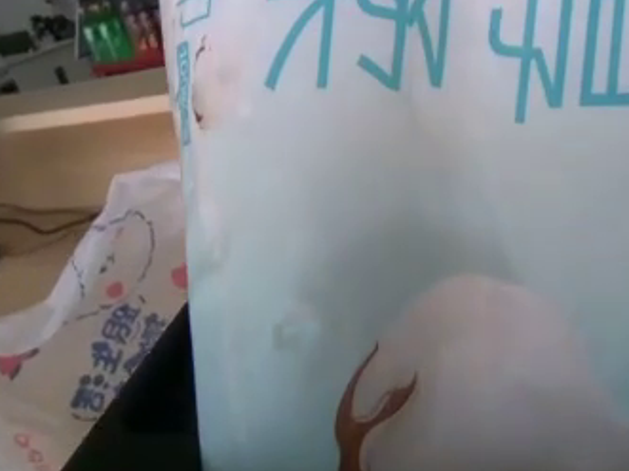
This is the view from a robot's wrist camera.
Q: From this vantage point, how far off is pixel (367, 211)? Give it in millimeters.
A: 74 millimeters
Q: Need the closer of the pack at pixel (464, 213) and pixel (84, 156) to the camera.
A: The pack at pixel (464, 213)
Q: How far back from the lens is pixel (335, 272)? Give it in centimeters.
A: 7.5 centimeters
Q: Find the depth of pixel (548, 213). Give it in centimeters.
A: 7.0 centimeters
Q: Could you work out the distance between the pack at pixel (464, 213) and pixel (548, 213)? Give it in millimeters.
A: 10 millimeters
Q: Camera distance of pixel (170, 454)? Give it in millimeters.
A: 80 millimeters
